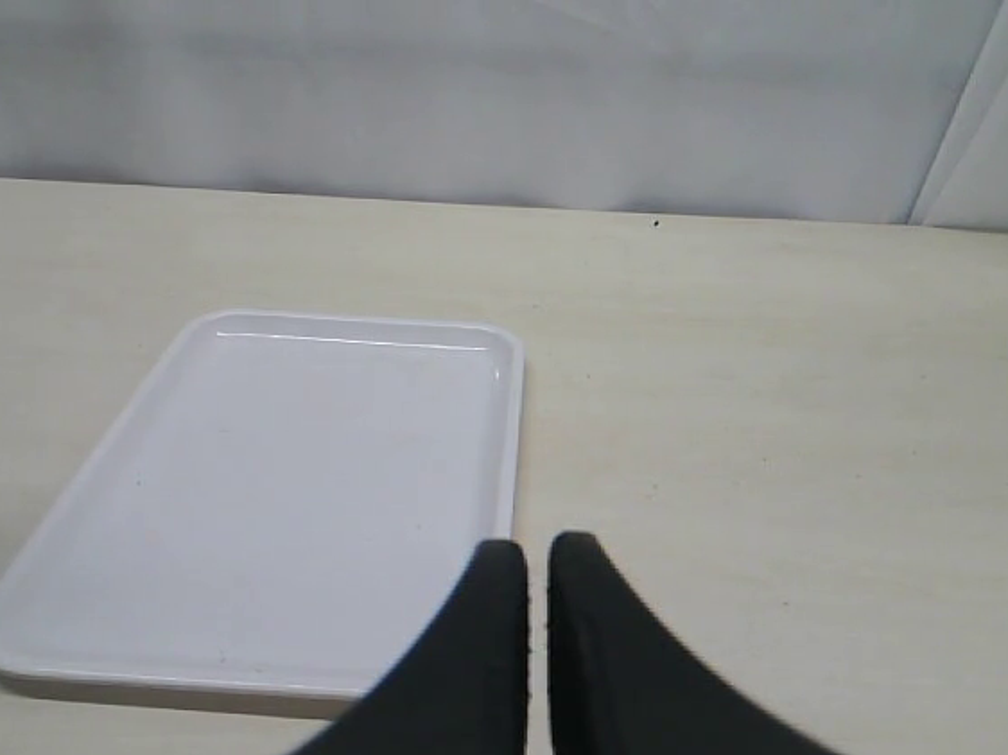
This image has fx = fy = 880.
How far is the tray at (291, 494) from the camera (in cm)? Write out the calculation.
Actual span ≈ 19.5 cm
Edges: (65, 491), (511, 518)
Span in pixels = sqrt((511 - 65)^2 + (518 - 491)^2) = 447 px
Depth = focal length * actual span / span in pixels = 880 * 19.5 / 447 = 38.4 cm
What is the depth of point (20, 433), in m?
0.434
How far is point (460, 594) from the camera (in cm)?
9.7
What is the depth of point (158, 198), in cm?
68.6
